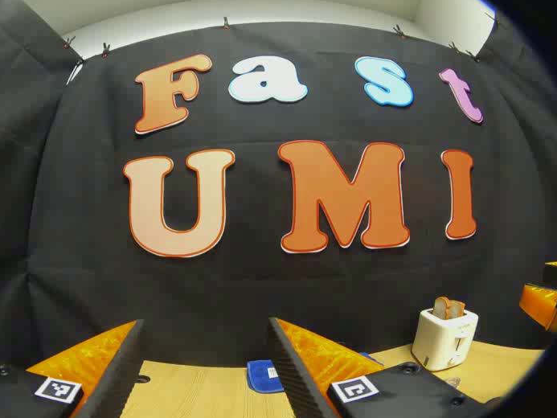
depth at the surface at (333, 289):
62.1 cm
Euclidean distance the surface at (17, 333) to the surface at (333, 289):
89.5 cm
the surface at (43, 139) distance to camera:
53.4 cm
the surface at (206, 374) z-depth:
54.1 cm
